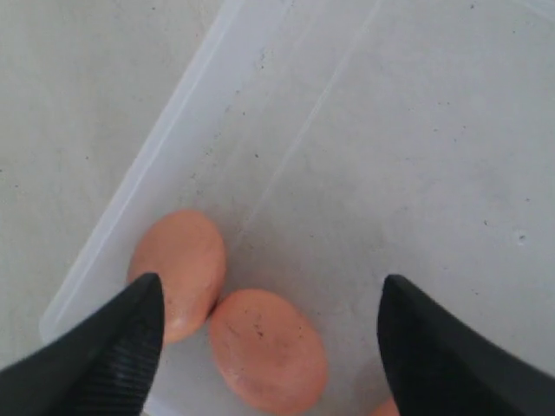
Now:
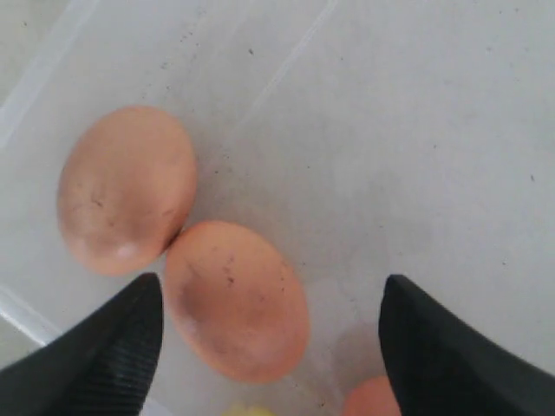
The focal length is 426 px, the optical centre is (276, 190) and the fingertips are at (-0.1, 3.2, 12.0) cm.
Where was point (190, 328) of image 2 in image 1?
[234, 375]
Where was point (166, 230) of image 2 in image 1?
[208, 302]
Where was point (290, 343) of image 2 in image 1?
[312, 379]
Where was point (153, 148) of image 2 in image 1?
[192, 241]
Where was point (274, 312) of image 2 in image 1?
[297, 355]
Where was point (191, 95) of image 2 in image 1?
[215, 194]
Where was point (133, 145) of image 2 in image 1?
[178, 240]
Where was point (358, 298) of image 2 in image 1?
[367, 336]
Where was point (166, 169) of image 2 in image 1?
[203, 254]
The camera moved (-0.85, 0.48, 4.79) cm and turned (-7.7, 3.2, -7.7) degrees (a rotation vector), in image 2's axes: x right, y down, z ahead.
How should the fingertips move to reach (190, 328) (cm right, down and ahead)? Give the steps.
Same point in image 1: (234, 375)
Lens distortion: small
Corrected for the turn = (234, 375) rotated by (7.7, -3.2, 7.7) degrees = (193, 303)
Shift in y = 303 - 328 = -25 px
Pixels from centre = 303 - 190 = 113 px
Depth = (focal length × move down - pixels from centre × move ahead) / shift = (426 × 0.48 - 113 × 4.79) / (-25) = (204.48 - 541.27) / (-25) = -336.79 / (-25) = 13.5 cm
Right of the camera = (x - centre x) × depth / focal length = (190 - 276) × 13.5 / 426 = -2.7 cm
Down from the camera = (y - centre y) × depth / focal length = (328 - 190) × 13.5 / 426 = 4.4 cm
From the fingertips = (right, down, depth) - fingertips = (-2.7, 4.4, 13.5) - (-0.1, 3.2, 12.0) = (-2.6, 1.2, 1.5) cm
Is that point where the fingertips would close? maybe
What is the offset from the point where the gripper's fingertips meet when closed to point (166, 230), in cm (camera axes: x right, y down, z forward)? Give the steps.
Same point in image 1: (208, 302)
Lens distortion: small
Corrected for the turn = (208, 302) rotated by (7.7, -3.2, 7.7) degrees = (175, 232)
Shift in x = 175 - 166 = 9 px, too small to triangulate
Depth by eye ≈ 13.5 cm
Right of the camera = (x - centre x) × depth / focal length = (166 - 276) × 13.5 / 426 = -3.5 cm
Down from the camera = (y - centre y) × depth / focal length = (230 - 190) × 13.5 / 426 = 1.3 cm
From the fingertips = (right, down, depth) - fingertips = (-3.5, 1.3, 13.5) - (-0.1, 3.2, 12.0) = (-3.4, -1.9, 1.5) cm
Is that point where the fingertips would close? no
